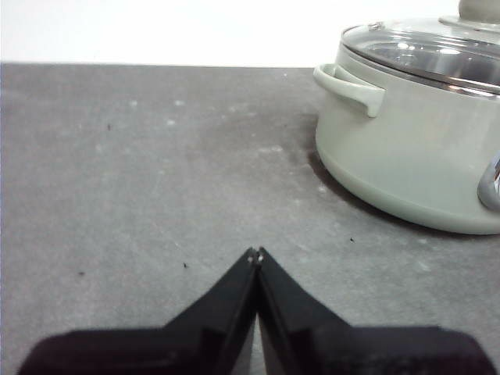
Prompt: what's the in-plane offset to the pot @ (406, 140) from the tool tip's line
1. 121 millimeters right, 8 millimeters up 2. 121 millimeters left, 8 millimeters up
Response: 1.

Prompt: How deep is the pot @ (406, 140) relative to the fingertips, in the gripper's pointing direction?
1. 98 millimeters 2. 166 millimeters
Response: 2.

